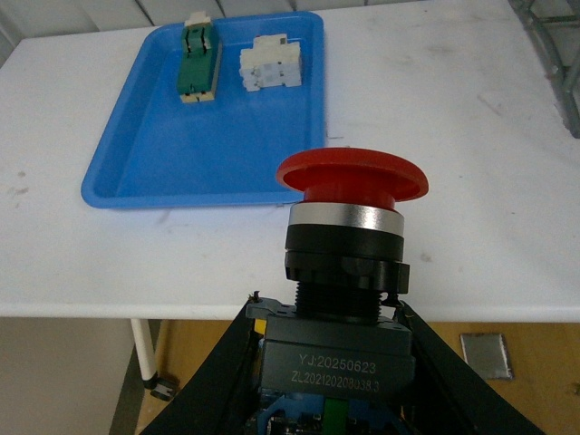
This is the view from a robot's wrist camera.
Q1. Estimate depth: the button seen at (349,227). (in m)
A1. 0.077 metres.

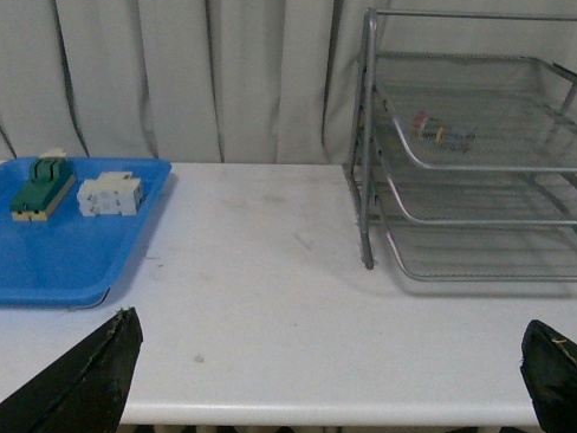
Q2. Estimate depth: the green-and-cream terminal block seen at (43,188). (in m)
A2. 0.624 metres.

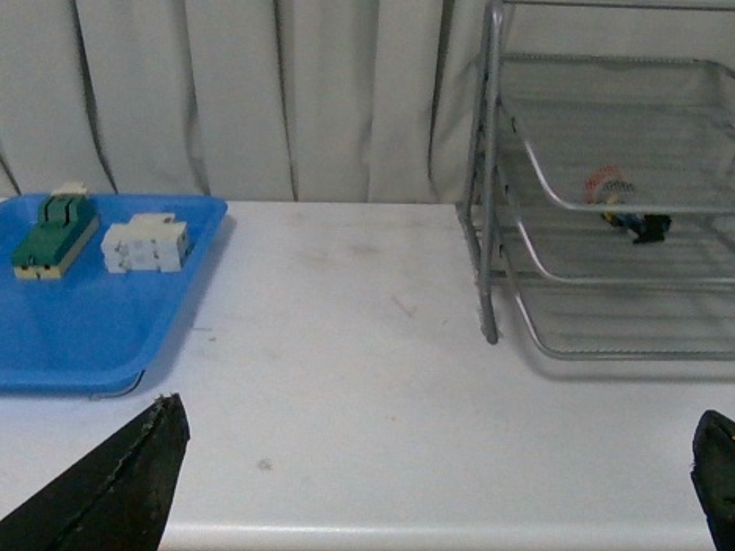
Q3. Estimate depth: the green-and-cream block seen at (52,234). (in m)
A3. 0.632 metres.

